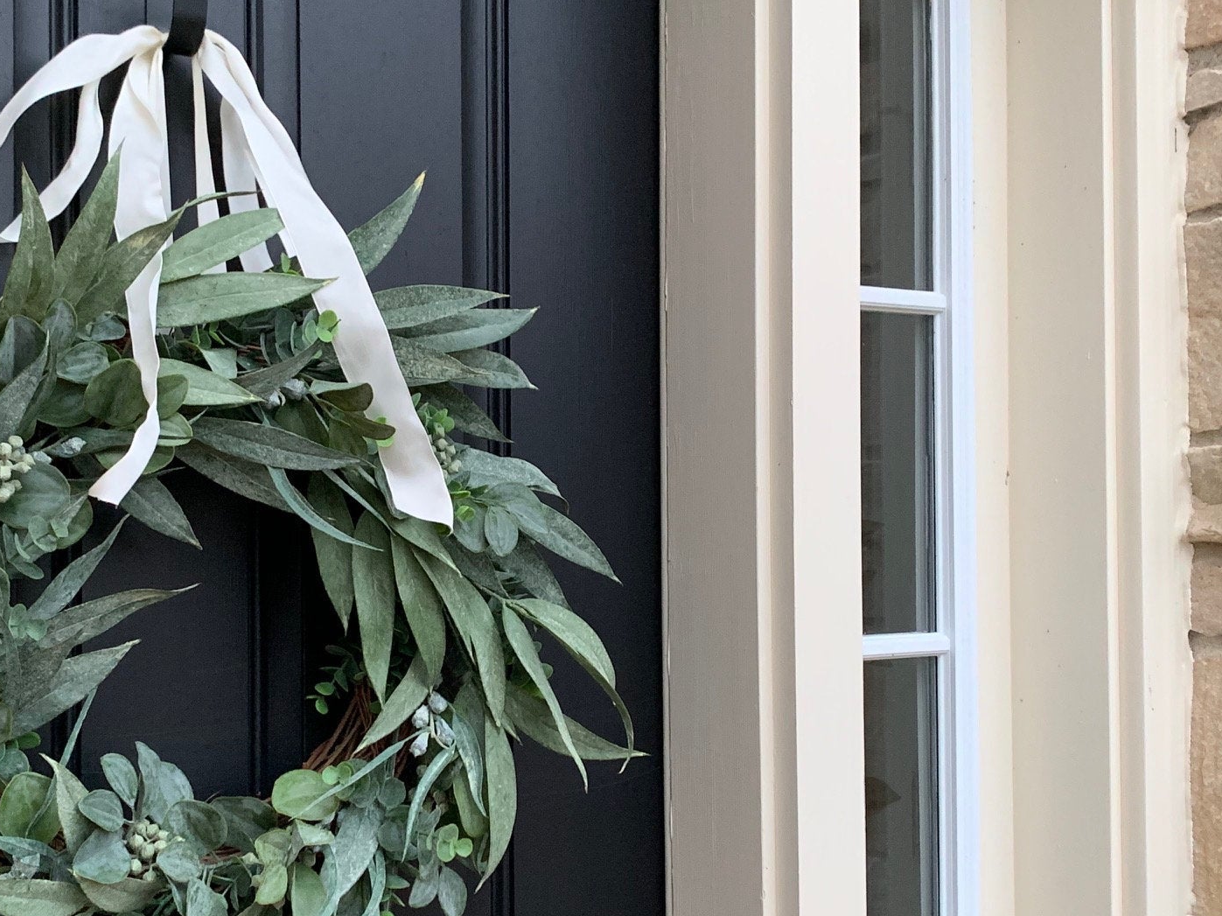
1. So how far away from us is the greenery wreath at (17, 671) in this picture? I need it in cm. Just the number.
103.3
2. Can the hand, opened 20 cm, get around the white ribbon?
no
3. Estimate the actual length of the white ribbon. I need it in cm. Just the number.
37.8
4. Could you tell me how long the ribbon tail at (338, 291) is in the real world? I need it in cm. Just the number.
33.7
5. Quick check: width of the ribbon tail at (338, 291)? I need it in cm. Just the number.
3.1
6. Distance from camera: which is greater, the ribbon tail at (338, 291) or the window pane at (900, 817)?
window pane
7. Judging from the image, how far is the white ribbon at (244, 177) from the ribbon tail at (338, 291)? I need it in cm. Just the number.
12.9
